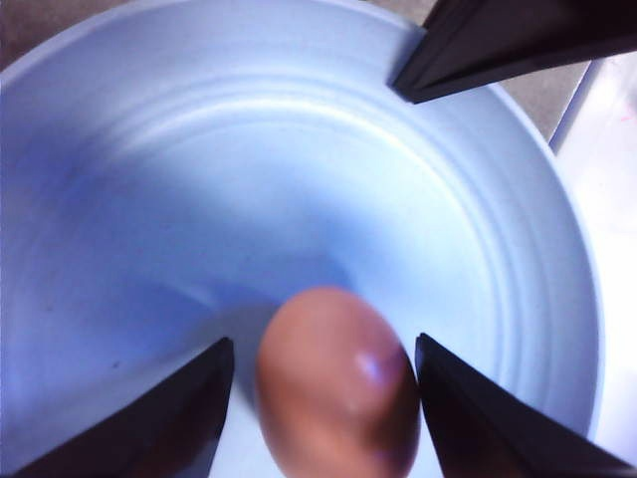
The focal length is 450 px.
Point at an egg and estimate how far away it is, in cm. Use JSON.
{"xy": [339, 402], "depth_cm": 10.6}
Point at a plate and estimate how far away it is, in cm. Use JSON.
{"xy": [217, 158], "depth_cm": 16.5}
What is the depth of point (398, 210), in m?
0.178
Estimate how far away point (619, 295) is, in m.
0.262
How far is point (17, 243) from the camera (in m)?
0.130
